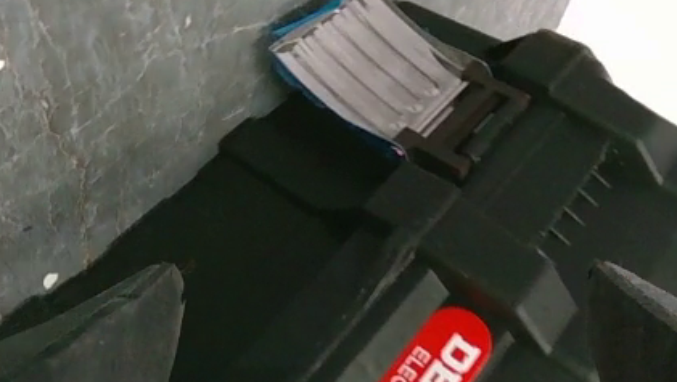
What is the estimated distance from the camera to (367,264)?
249 millimetres

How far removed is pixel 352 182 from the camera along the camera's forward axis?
290mm

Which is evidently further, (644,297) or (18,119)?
(18,119)

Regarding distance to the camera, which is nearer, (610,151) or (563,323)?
(563,323)

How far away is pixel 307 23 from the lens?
11.78 inches

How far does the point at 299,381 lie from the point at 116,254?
0.108 metres

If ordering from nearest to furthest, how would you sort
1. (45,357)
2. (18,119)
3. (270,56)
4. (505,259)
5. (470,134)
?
(45,357) < (18,119) < (505,259) < (470,134) < (270,56)

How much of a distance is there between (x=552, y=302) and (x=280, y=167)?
128 mm

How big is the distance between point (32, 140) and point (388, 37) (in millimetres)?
151

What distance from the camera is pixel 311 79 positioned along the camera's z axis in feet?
0.970

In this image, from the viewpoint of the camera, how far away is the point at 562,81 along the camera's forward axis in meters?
0.299

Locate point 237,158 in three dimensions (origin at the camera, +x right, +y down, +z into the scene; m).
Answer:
(-0.044, -0.015, 0.312)

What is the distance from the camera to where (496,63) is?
13.08 inches

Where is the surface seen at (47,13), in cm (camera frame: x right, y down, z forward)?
(-8.6, -5.3, 21.2)

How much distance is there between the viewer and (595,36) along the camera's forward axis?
66.1 cm

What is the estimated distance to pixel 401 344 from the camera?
0.242 m

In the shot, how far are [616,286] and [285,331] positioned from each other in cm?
13.1

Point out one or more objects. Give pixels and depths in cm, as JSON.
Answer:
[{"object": "blue latch", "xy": [369, 68], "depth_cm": 30.0}]
